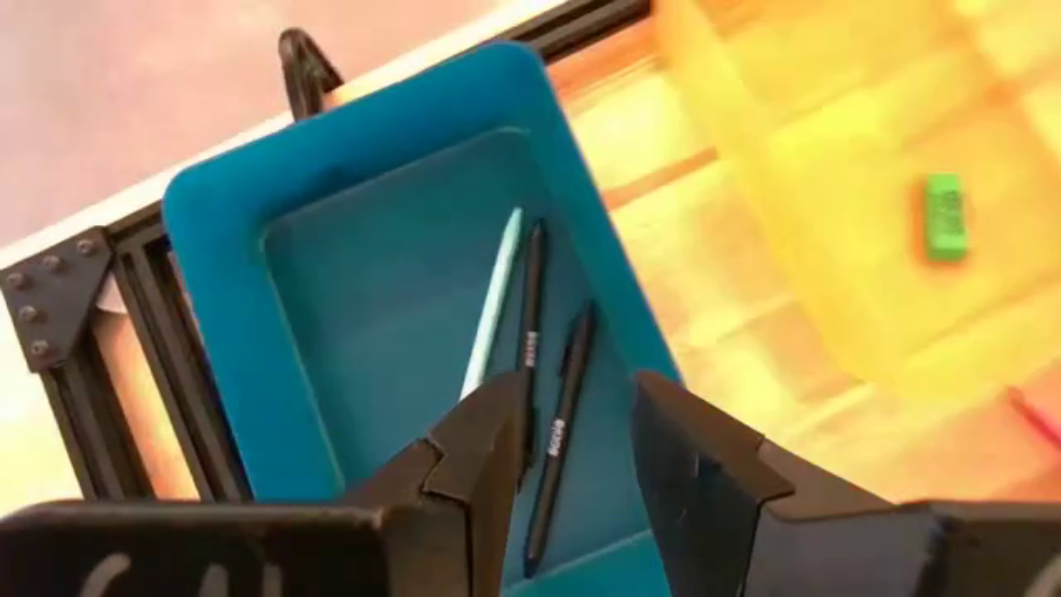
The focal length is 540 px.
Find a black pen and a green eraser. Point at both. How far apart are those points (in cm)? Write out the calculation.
Black pen: at (576, 355), depth ≈ 28.9 cm
Green eraser: at (945, 209), depth ≈ 28.8 cm
Gap in the image plane ≈ 21.5 cm
Depth gap = 28.9 - 28.8 = 0.1 cm
Total distance = sqrt(gap in the image plane^2 + depth gap^2) = sqrt(21.5^2 + 0.1^2) = 21.5 cm
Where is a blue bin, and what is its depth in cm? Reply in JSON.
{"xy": [337, 223], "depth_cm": 30.7}
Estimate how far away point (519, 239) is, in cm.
30.3
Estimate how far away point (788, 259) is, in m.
0.286
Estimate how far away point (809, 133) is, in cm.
30.4
